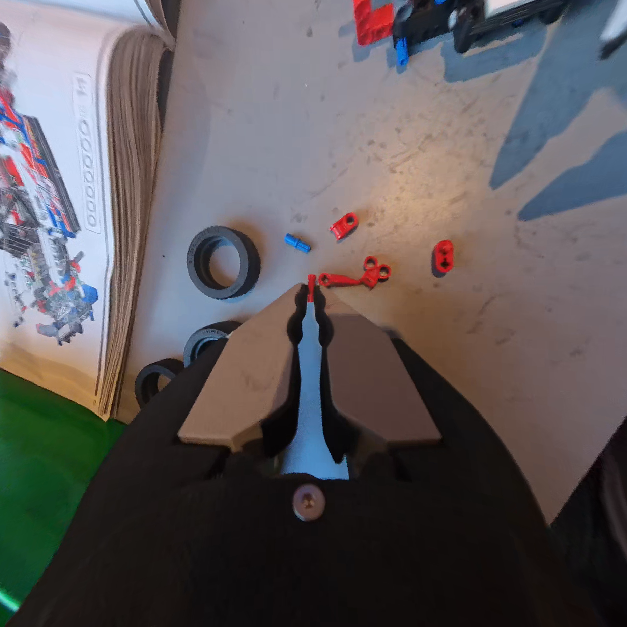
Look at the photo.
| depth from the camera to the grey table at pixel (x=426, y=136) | 5.3 in |
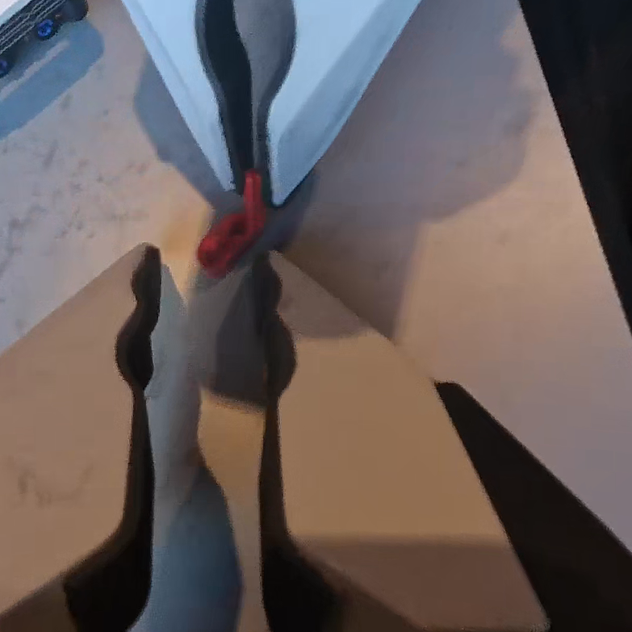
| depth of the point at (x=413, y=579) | 2.8 in |
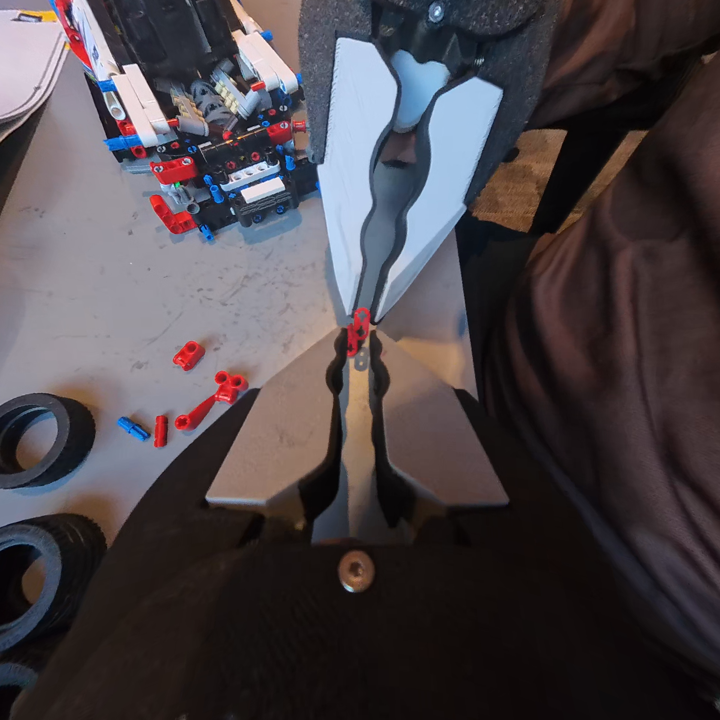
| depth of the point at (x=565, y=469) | 7.0 in |
